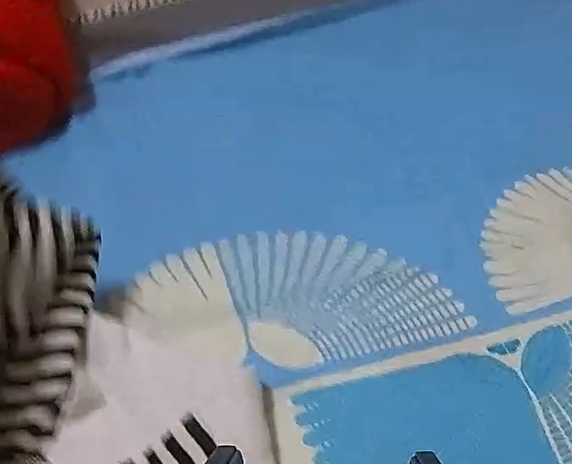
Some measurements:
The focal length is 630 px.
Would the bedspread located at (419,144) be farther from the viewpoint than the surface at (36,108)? no
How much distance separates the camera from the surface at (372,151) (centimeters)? 57.8 centimeters
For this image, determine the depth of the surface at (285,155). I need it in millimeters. 597 millimeters
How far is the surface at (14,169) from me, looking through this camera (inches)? 26.9 inches
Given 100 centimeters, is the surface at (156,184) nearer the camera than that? yes
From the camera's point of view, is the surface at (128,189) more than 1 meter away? no
